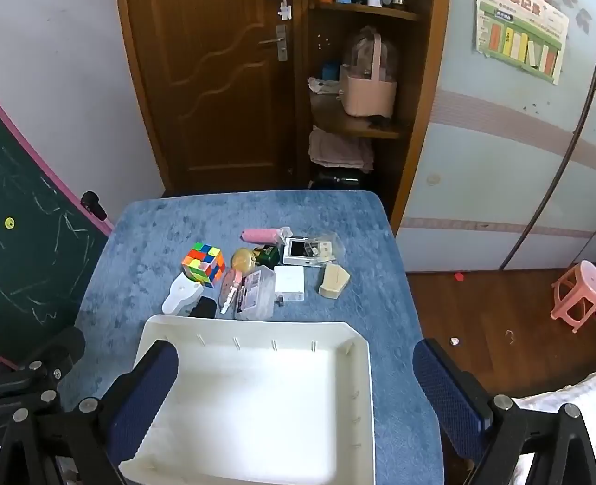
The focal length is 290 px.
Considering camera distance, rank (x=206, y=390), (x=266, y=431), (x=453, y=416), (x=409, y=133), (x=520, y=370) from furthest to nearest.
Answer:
1. (x=520, y=370)
2. (x=409, y=133)
3. (x=206, y=390)
4. (x=266, y=431)
5. (x=453, y=416)

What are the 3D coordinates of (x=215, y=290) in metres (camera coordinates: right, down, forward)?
(-0.147, 0.084, 0.495)

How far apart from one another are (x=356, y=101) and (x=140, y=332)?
2.958 feet

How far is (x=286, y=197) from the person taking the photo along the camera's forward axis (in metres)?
0.66

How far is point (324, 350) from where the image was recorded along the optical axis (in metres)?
0.41

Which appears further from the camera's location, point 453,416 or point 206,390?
point 206,390

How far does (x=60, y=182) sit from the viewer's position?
57.9 centimetres

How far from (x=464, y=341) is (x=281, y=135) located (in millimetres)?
1351

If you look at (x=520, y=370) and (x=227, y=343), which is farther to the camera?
(x=520, y=370)

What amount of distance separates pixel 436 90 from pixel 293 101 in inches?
31.70

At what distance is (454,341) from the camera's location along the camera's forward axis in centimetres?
106.5

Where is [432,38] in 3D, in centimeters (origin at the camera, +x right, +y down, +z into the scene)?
(34.8, -53.9, 54.7)

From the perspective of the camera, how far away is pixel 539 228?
1058mm

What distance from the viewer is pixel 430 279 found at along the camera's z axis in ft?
4.25

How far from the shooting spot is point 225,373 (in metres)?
0.39

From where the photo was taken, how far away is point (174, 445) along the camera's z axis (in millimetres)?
304

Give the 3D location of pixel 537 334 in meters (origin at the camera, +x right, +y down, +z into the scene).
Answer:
(1.247, 0.449, 1.038)

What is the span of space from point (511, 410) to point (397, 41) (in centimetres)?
101.2

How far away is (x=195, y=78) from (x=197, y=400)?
1389 millimetres

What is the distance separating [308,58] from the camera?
3.702ft

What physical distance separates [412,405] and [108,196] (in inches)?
53.37

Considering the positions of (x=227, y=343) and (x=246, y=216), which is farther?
(x=246, y=216)

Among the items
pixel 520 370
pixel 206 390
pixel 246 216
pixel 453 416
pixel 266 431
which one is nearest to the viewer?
pixel 453 416
